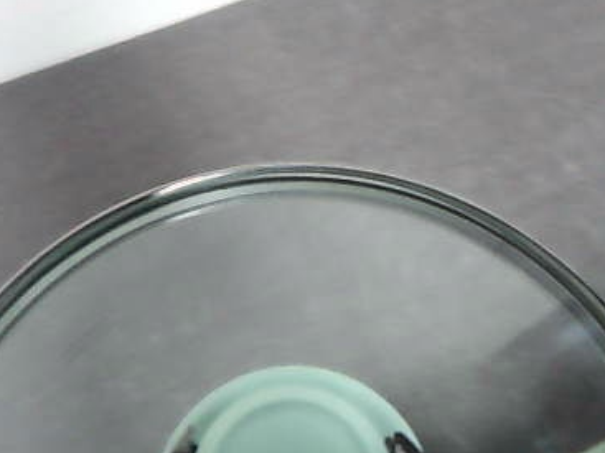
Q1. Looking at this photo, what's the depth of point x=376, y=412 in inches?
A1. 5

Q2. point x=86, y=53 or point x=96, y=409 nearer to camera
A2. point x=96, y=409

Q3. At what distance from the camera does point x=297, y=126 appear in inches?
A3. 20

Q4. How far away from the viewer does point x=564, y=384 sit in inches?
A4. 16

Q5. Estimate the true distance between point x=297, y=126 and point x=86, y=53. (in inches)
A5. 6

